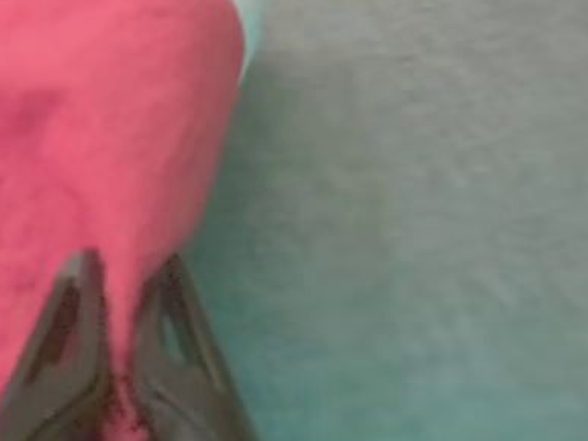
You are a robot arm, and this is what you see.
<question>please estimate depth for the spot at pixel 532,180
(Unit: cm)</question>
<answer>14.0 cm</answer>
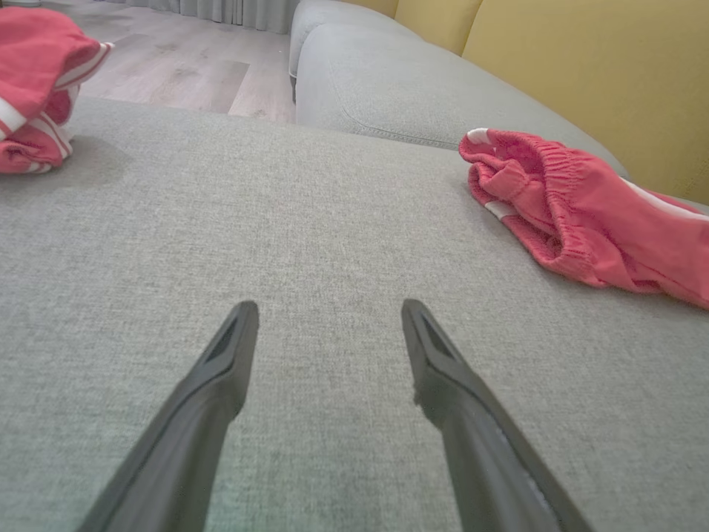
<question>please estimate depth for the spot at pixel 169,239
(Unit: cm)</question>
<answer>16.6 cm</answer>
